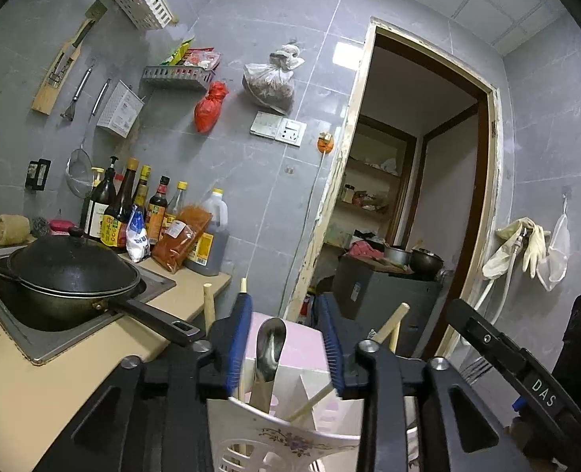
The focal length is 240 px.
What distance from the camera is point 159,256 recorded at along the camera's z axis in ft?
2.019

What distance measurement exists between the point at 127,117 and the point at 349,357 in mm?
855

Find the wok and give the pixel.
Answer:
(71, 280)

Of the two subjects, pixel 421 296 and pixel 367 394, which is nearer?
pixel 367 394

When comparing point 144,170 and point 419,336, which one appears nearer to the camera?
point 144,170

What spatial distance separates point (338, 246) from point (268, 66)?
1580mm

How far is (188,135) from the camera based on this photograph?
0.745 meters

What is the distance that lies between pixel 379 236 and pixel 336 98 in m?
1.583

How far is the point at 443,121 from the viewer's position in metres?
1.540

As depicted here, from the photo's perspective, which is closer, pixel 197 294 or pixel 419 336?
pixel 197 294

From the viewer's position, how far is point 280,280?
785 mm

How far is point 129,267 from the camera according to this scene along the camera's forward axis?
0.441 metres

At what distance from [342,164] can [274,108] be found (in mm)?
294

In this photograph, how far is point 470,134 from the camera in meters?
1.176

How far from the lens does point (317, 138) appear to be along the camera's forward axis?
2.492 ft

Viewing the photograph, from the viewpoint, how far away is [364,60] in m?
0.748

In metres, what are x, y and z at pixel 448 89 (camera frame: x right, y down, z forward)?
(1.083, -0.993, 1.169)

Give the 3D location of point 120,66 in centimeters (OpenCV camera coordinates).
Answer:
(-54.0, -55.1, 49.3)
